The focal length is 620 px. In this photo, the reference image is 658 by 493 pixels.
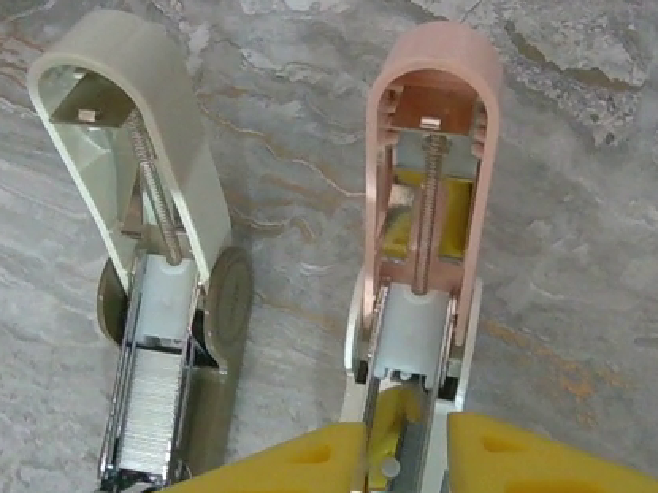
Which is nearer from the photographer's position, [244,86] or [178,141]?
[178,141]

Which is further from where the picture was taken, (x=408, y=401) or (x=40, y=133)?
(x=40, y=133)

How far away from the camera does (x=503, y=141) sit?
0.518 ft

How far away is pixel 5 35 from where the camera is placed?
0.192m

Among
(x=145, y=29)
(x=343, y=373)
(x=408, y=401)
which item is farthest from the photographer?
(x=343, y=373)

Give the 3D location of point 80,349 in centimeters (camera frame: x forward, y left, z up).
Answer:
(16.8, 6.3, -2.6)

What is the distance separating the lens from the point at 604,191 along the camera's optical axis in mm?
151

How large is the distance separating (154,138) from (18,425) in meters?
0.098

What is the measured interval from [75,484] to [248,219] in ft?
0.252

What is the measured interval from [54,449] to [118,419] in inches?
1.24

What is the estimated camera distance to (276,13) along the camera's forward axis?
0.177m

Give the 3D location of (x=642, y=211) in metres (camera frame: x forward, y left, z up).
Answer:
(0.148, -0.079, 0.009)

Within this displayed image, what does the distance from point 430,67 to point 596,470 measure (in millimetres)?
61

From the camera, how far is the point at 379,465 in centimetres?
12.7

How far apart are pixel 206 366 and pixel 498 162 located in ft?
0.289

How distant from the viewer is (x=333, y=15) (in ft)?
0.571

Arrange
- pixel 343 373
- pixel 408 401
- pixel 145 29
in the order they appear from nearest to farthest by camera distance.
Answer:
pixel 145 29 < pixel 408 401 < pixel 343 373

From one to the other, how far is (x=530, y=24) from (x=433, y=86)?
0.082m

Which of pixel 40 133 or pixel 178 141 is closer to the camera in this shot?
pixel 178 141

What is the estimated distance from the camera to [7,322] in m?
0.173

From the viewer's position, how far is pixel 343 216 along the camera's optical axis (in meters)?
0.162

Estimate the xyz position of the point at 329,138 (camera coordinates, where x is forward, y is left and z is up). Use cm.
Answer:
(16.7, 0.0, 2.9)

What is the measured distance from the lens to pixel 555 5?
0.163m
